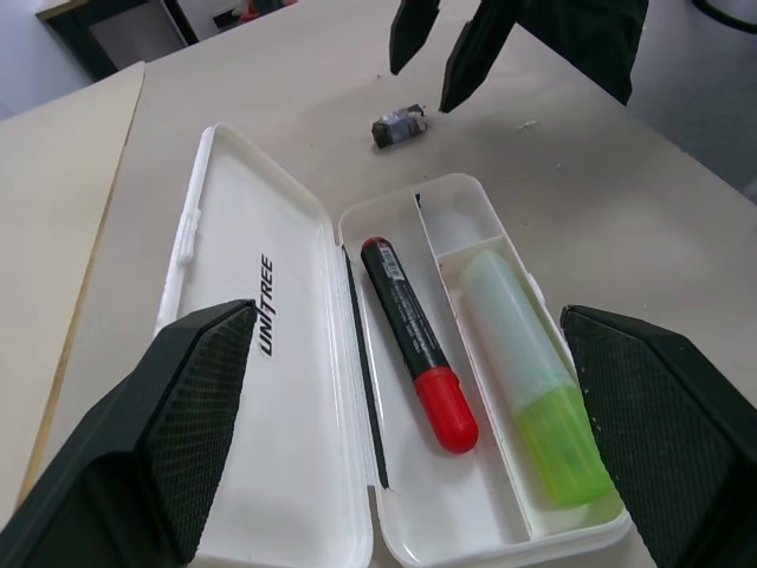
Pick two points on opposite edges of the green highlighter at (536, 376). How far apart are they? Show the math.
Real span ≈ 2.5 cm
Edges: (504, 391), (563, 365)
Span in pixels = sqrt((563 - 504)^2 + (391 - 365)^2) = 64 px
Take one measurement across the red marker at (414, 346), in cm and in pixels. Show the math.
Real span ≈ 1.6 cm
Edges: (402, 352), (435, 337)
Span in pixels = sqrt((435 - 402)^2 + (352 - 337)^2) = 36 px
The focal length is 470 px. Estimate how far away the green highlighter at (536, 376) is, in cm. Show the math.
Distance = focal length * real span / span in pixels = 470 * 2.5 / 64 = 18.4 cm
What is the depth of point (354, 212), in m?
0.279
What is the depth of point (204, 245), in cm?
17.2
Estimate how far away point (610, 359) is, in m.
0.083
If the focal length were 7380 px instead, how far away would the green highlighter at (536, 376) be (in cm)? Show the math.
Distance = focal length * real span / span in pixels = 7380 * 2.5 / 64 = 288.3 cm
